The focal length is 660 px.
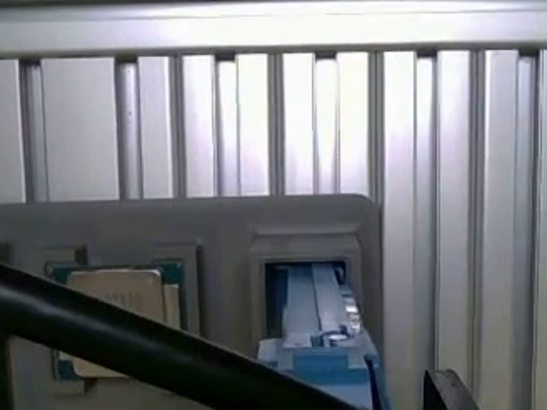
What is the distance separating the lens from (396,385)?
0.880ft

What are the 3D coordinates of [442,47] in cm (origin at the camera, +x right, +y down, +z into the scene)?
(6.8, -6.3, 26.0)

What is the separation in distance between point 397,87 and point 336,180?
0.045 meters

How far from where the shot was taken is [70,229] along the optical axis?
264 millimetres

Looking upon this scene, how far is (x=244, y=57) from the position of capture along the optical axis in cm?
26.5

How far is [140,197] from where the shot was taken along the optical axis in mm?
271

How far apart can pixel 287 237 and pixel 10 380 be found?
13.0 centimetres

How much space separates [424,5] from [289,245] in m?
0.111

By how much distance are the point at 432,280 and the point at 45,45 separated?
0.604 ft

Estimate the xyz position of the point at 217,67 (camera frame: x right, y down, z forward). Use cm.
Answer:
(-2.2, -5.5, 26.7)

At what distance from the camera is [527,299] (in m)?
0.264

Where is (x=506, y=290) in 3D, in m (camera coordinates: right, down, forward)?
(0.095, 0.035, 0.264)

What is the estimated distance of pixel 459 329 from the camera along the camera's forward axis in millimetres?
266

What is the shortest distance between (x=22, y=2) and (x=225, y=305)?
0.148 m

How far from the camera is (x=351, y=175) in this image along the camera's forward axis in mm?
265

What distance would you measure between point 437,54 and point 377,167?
0.051 metres

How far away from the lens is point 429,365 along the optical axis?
267mm

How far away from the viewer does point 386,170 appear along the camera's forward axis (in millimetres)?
264
